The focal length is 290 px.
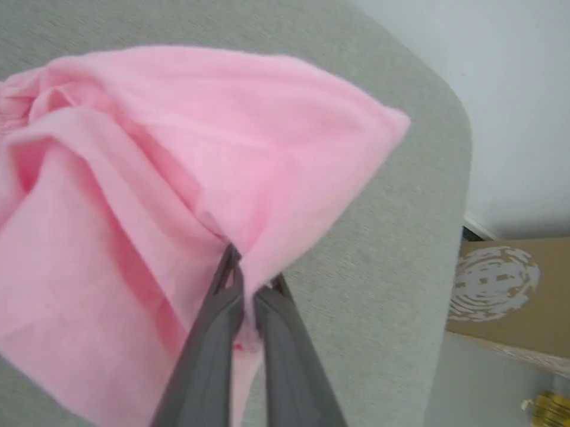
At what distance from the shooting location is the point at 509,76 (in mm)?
447

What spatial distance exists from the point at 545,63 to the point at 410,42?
0.568ft

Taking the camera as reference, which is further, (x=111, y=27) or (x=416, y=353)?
(x=416, y=353)

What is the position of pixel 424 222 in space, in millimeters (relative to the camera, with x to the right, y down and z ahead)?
(125, 8, 282)

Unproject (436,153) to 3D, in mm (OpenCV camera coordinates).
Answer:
(150, -60, 313)

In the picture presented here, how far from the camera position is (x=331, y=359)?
21.3cm

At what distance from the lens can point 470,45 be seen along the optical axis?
42.3 centimetres

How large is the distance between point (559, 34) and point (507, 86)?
0.310ft

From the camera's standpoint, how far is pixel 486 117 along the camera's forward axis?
520 mm

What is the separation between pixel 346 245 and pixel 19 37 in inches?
9.92

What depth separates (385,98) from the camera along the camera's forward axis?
29.1cm

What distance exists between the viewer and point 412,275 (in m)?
0.263

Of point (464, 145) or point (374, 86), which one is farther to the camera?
point (464, 145)

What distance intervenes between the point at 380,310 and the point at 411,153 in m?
0.150

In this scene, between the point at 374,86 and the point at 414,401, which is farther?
the point at 374,86

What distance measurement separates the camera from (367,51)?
29.3 cm

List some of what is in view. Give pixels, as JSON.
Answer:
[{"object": "garment", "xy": [138, 178]}]

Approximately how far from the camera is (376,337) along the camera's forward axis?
23.5 cm
